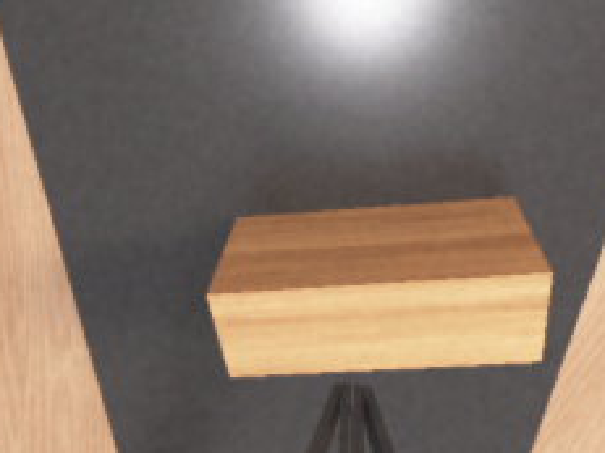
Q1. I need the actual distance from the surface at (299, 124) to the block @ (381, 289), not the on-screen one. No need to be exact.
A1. 0.07m.

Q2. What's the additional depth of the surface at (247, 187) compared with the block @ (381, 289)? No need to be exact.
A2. 0.04m.

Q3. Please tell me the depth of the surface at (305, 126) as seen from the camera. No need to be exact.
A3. 0.20m.

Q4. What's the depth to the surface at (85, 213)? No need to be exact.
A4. 0.23m.

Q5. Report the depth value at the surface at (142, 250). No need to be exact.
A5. 0.23m.

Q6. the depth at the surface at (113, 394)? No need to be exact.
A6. 0.28m.

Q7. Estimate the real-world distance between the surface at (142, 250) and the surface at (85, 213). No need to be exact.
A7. 0.03m.

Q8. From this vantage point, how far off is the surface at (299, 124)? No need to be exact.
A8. 0.20m.

